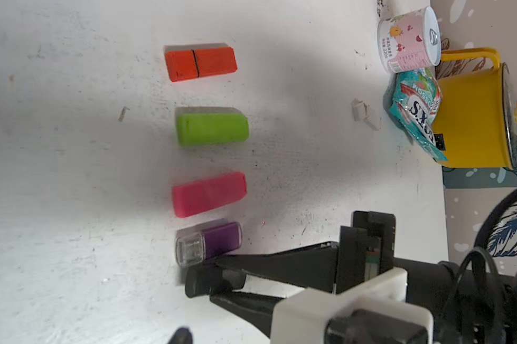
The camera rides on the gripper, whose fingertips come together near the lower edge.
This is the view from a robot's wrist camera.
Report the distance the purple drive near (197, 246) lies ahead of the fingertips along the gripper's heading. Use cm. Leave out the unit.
10.1
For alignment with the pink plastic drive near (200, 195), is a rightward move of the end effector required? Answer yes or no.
No.
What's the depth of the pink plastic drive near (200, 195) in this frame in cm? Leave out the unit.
21.8
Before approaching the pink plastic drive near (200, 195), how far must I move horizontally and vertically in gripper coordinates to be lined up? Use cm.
left 4.0, then down 3.9
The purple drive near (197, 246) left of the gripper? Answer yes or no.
Yes.
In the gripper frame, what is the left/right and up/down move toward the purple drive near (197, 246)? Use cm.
left 4.2, then down 6.2
